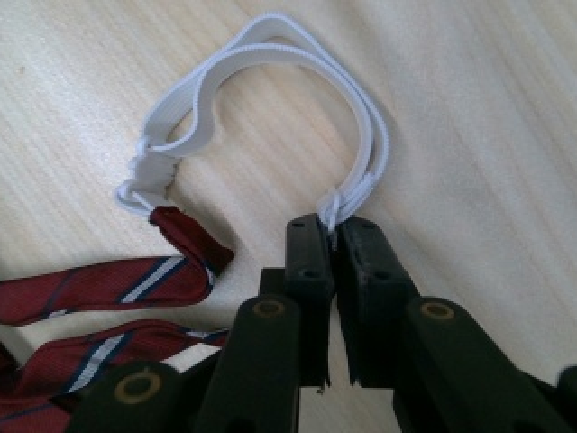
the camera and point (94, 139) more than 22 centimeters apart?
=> no
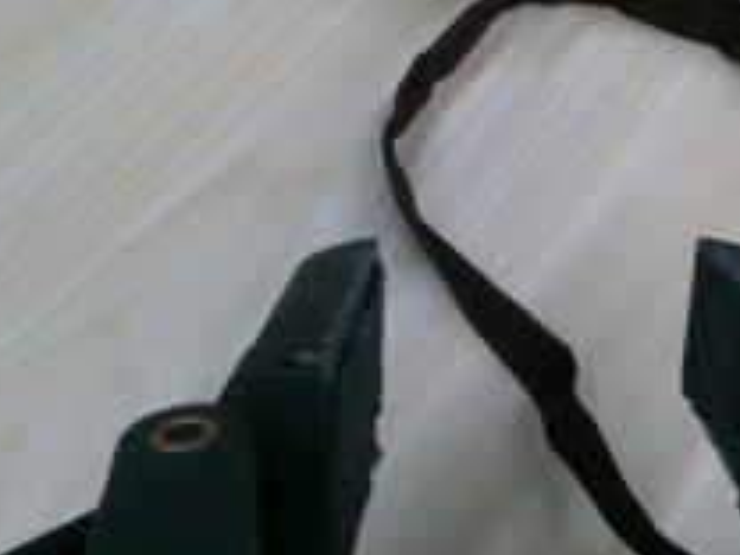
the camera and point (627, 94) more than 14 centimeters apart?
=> yes
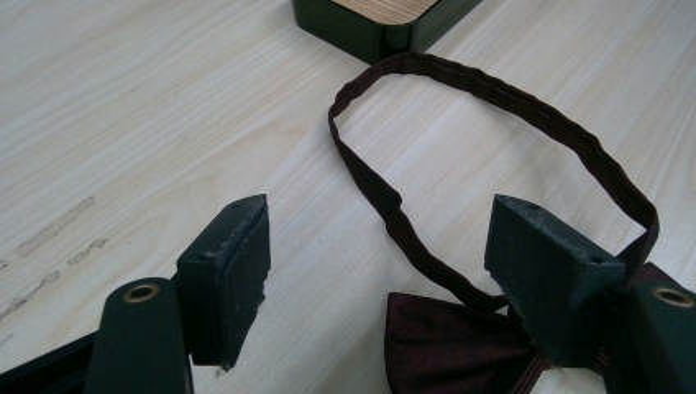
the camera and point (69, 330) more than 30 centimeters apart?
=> no
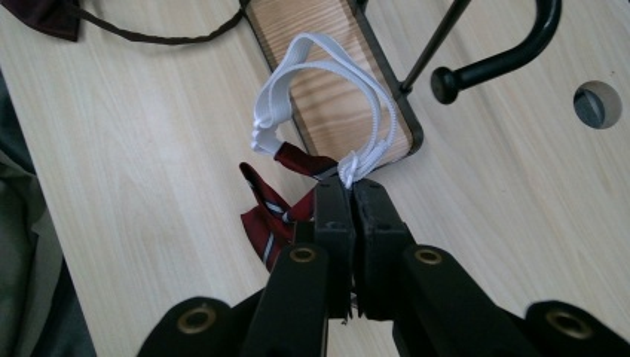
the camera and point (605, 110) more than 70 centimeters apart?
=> no
